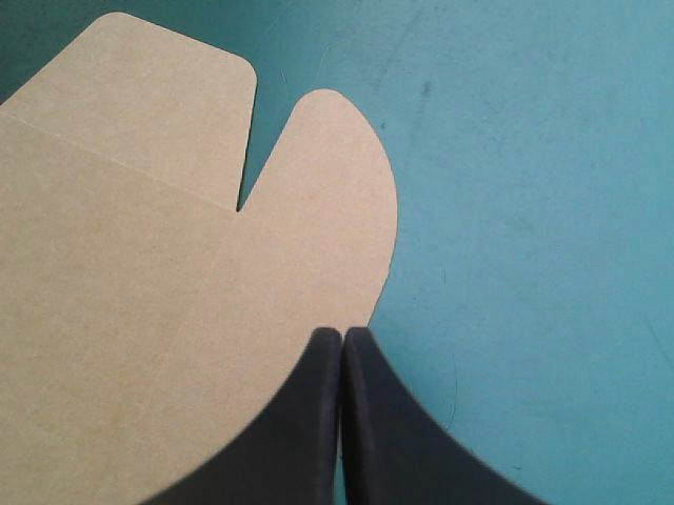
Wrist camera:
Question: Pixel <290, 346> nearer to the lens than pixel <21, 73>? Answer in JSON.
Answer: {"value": true}

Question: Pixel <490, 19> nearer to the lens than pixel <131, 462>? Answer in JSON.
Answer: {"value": false}

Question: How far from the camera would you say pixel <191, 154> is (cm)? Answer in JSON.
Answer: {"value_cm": 33.2}

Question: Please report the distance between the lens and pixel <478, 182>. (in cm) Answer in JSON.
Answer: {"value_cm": 31.5}

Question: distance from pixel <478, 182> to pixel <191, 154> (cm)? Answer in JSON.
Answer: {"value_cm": 18.0}

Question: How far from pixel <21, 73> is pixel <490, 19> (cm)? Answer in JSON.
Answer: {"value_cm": 31.4}

